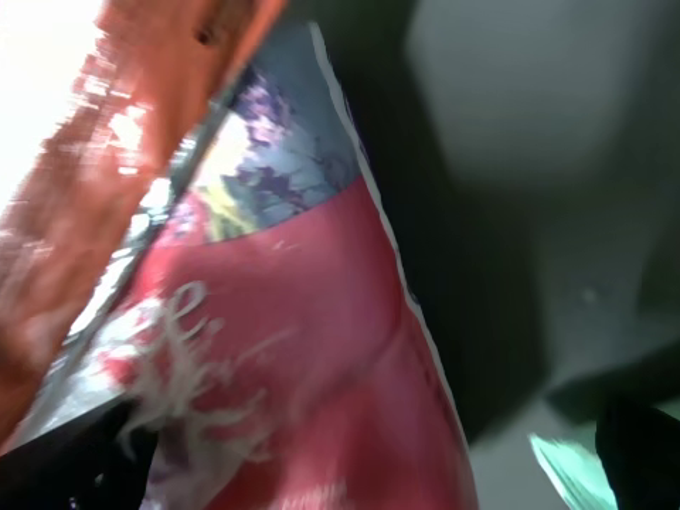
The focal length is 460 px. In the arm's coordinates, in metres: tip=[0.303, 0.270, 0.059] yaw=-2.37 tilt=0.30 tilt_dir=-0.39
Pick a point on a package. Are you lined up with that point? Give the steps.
Package: pixel (264, 344)
Where the gripper would land: (366, 418)
Offset right in the picture ≈ -0.016 m
Offset up in the picture ≈ 0.021 m
Picture right, in the arm's axes = (cos(yaw), sin(yaw)) = (cos(-2.37), sin(-2.37)) = (-0.717, -0.697)
Picture up, in the arm's axes = (-sin(yaw), cos(yaw)) = (0.697, -0.717)
Move = offset right · picture right + offset up · picture up = -0.016 · (-0.717, -0.697) + 0.021 · (0.697, -0.717) = (0.026, -0.004) m
New position = tip + move = (0.303, 0.270) + (0.026, -0.004) = (0.329, 0.266) m
Distance to move = √(0.026² + (-0.004)²) = 0.026 m
Lined up (within 0.02 m)? 0.026 ≥ 0.02, so no
